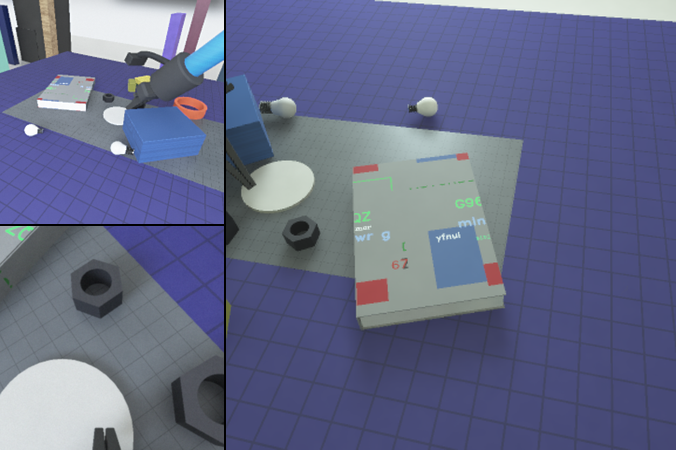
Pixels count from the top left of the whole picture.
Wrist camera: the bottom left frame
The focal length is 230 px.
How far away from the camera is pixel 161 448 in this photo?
5.00 inches

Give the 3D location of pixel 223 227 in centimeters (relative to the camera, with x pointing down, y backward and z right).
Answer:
(-8.3, -18.1, 8.3)

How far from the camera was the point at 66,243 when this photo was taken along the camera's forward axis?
17.9cm

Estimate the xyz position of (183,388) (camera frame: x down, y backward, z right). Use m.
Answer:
(0.025, -0.118, 0.035)

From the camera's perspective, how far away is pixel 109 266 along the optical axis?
0.150 metres

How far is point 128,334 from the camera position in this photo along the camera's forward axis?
0.495 ft

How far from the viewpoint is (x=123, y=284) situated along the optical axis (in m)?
0.165

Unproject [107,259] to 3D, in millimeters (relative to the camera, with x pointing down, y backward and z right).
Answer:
(-59, -173, -4)

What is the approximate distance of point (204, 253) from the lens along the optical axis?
0.566ft

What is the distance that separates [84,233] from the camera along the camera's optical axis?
182mm

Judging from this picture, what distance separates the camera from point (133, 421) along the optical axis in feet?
0.433

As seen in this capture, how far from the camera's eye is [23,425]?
12.7 cm
